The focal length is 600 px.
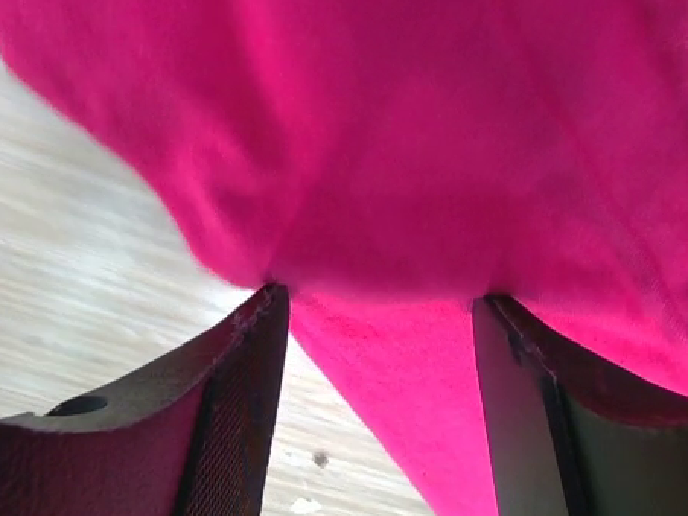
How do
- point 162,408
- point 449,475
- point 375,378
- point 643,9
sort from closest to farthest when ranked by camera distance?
point 162,408 → point 643,9 → point 375,378 → point 449,475

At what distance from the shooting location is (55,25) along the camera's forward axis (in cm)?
11.1

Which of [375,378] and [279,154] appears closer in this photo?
[279,154]

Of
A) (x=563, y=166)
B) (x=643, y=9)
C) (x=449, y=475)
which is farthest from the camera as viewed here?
(x=449, y=475)

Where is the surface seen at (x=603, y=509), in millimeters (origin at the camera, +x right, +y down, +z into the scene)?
(28, 27, 63)

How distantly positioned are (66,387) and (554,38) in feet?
0.604

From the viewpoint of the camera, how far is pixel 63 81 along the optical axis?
0.392 feet

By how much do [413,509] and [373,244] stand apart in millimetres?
152

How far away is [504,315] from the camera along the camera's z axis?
0.118 m

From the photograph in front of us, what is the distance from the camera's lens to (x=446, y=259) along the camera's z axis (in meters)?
0.138

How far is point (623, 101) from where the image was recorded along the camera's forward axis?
0.358ft

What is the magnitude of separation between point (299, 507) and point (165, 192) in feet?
0.555

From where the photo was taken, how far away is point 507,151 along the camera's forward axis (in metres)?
0.119

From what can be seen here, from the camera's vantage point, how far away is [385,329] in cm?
16.0

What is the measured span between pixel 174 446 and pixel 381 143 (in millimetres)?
72

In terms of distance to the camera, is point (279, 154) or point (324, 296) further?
point (324, 296)

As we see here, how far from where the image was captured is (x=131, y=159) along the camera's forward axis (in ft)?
0.431

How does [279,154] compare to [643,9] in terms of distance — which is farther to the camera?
[279,154]

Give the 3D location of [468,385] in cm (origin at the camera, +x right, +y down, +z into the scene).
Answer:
(3.7, 3.7, 17.5)

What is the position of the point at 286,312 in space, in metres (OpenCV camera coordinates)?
(-0.013, 0.013, 0.146)

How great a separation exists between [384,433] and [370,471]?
34 mm

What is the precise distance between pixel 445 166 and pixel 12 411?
184 millimetres

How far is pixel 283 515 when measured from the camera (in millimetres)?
264
